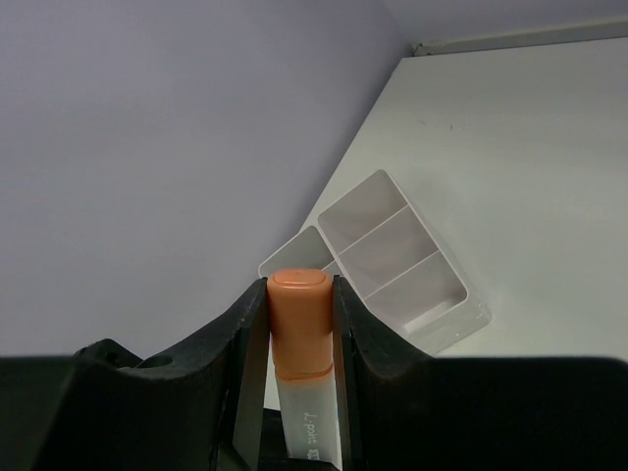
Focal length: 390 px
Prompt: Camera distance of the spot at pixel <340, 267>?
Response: 16.0 inches

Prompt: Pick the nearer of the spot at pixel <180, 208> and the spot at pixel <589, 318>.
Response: the spot at pixel <589, 318>

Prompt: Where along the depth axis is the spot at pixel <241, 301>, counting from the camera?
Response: 4.7 inches

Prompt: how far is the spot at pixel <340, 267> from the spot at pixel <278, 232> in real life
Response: 11.3 inches

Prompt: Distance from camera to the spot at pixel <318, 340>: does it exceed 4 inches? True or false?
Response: true

